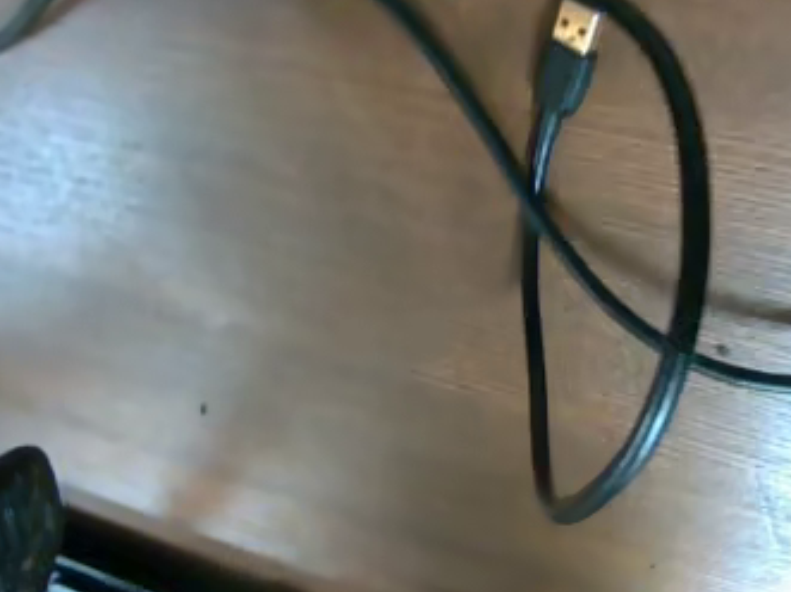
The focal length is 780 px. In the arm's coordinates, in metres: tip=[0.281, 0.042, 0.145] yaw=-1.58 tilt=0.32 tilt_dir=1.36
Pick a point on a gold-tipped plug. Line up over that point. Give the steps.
Gold-tipped plug: pixel (574, 34)
Spot straight below the gripper: (604, 154)
Error right in the picture ~ -0.008 m
Error up in the picture ~ 0.036 m
Picture right, in the arm's axes = (cos(yaw), sin(yaw)) = (cos(-1.58), sin(-1.58)) = (-0.009, -1.000)
Picture up, in the arm's axes = (-sin(yaw), cos(yaw)) = (1.000, -0.009)
Move = error right * picture right + error up * picture up = -0.008 * (-0.009, -1.000) + 0.036 * (1.000, -0.009) = (0.036, 0.008) m
Target = tip + move = (0.281, 0.042) + (0.036, 0.008) = (0.317, 0.050) m
Distance to move = sqrt(0.036**2 + 0.008**2) = 0.037 m
Lined up to begin with (within 0.02 m)? 0.037 >= 0.02, so no
